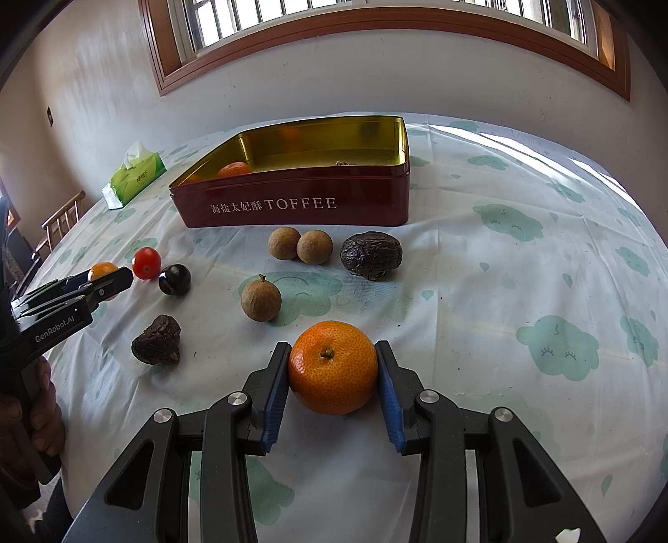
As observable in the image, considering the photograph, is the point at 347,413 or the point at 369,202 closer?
the point at 347,413

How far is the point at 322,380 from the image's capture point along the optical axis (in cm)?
9.2

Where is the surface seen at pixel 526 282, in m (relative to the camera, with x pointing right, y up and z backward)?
(0.134, 0.001, -0.140)

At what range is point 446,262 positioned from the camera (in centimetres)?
16.2

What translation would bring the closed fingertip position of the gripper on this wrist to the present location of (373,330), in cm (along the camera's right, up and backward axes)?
(2.2, 1.2, -0.8)

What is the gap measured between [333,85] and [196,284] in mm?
632

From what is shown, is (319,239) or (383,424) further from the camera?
(319,239)

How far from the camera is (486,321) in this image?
5.06 inches

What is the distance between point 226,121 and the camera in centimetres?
68.8

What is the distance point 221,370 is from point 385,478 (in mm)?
105

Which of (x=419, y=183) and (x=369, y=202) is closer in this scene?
(x=369, y=202)

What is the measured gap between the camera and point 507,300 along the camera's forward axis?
135 millimetres

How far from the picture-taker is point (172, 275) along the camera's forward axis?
168 mm

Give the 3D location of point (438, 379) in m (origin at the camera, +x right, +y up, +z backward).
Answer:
(0.052, -0.047, -0.113)

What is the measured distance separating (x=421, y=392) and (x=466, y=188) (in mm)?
225

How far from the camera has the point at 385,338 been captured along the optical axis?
13.3 centimetres

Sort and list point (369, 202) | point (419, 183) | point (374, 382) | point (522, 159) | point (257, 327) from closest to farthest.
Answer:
point (374, 382) < point (257, 327) < point (369, 202) < point (419, 183) < point (522, 159)

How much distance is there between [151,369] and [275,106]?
75.5cm

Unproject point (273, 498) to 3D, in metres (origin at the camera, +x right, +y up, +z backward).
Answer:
(-0.027, -0.097, -0.085)

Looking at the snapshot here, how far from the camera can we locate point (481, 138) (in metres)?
0.334

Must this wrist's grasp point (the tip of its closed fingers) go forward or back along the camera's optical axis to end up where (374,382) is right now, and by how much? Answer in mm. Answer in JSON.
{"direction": "back", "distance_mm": 31}

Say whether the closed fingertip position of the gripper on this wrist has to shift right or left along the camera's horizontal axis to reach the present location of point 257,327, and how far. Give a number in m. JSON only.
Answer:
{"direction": "left", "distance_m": 0.046}

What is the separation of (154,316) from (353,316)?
15.5 centimetres

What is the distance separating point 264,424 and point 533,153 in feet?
1.668

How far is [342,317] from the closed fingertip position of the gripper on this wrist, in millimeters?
25

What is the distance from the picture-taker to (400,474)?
87 mm

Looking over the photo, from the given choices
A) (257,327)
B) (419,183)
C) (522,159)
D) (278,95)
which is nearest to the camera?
(257,327)
